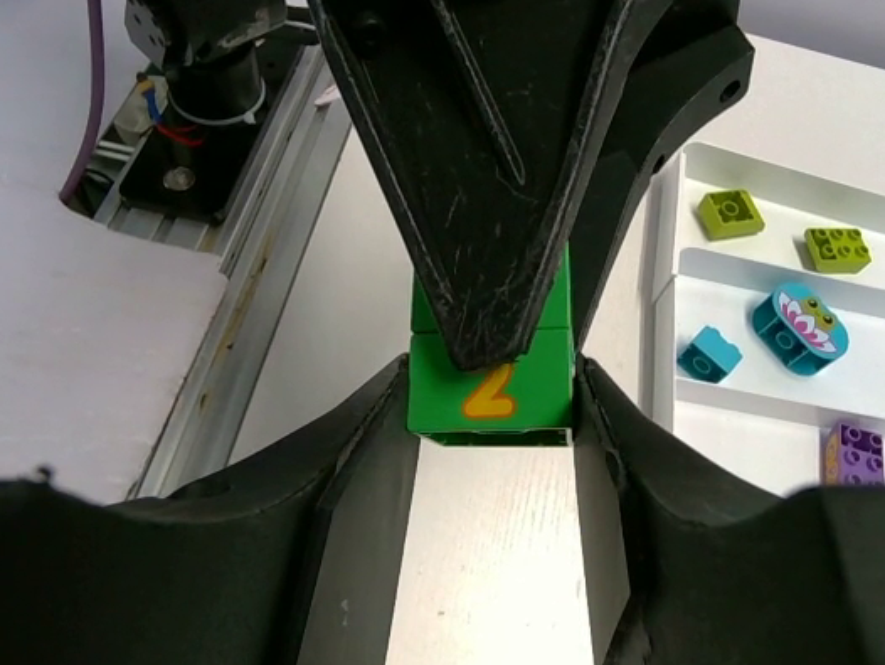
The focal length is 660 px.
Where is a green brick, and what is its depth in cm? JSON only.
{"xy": [522, 408], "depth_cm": 12.2}
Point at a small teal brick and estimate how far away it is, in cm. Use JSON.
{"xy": [710, 357], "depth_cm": 43.0}
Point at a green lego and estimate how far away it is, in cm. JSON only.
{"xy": [729, 214], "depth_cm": 51.6}
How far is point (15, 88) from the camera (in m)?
0.469
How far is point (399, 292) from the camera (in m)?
0.450
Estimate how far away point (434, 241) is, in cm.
12.0
